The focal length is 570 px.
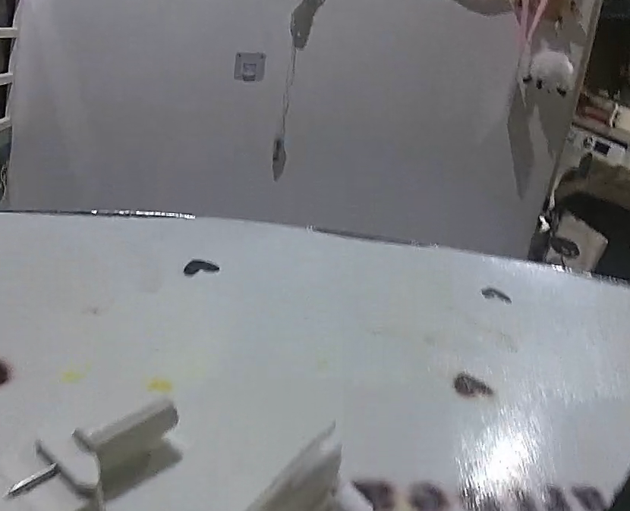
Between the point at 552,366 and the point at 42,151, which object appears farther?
the point at 42,151

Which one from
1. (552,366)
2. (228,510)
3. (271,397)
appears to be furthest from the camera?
(552,366)

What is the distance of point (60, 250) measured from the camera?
0.443 metres

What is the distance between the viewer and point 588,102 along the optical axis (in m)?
2.883

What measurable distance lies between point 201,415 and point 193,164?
0.886 metres

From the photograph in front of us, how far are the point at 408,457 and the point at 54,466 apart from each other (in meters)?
0.169

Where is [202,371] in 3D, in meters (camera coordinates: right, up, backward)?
(-0.064, -0.064, -0.311)

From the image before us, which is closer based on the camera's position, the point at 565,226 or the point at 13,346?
the point at 13,346

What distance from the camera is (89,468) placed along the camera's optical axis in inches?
7.83

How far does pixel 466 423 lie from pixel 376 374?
6.3 centimetres

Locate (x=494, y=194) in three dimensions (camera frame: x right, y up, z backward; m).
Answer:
(0.377, 0.142, -1.173)

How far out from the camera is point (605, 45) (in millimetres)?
2990

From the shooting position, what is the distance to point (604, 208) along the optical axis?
1.113 metres

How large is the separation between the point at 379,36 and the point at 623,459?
3.054 ft

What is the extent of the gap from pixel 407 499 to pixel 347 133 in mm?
939

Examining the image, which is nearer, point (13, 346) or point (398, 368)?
point (13, 346)

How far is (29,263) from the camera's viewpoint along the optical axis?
0.414m

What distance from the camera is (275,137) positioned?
1101 mm

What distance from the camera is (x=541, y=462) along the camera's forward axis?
277 millimetres

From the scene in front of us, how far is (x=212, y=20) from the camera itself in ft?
3.304

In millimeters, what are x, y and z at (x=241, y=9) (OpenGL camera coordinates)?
(-136, 475, -1003)

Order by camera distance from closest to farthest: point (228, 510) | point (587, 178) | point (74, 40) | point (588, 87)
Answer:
point (228, 510) < point (74, 40) < point (587, 178) < point (588, 87)

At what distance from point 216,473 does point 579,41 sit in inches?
45.55
